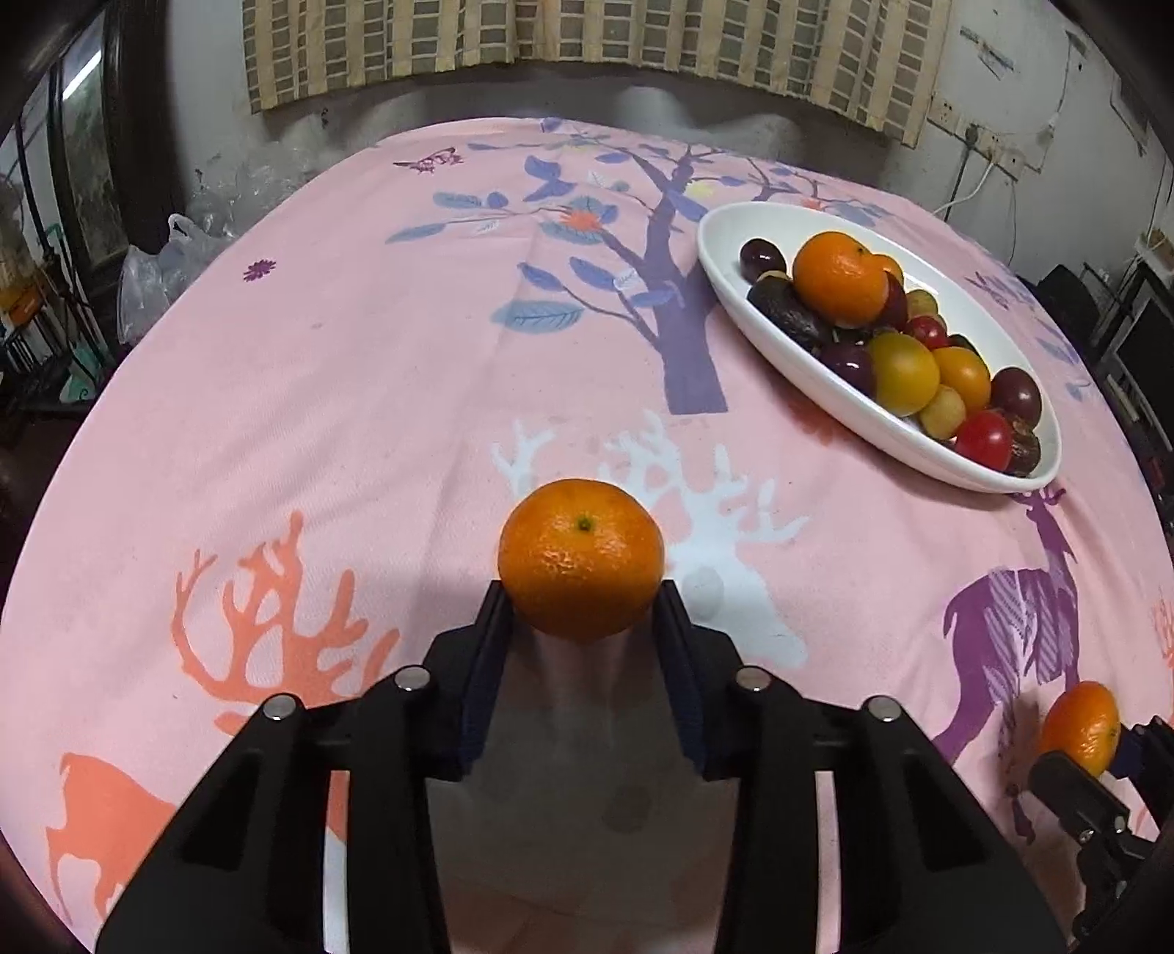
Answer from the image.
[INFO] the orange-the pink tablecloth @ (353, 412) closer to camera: the orange
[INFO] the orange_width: 1.7 inches
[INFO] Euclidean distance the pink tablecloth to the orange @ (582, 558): 4.5 inches
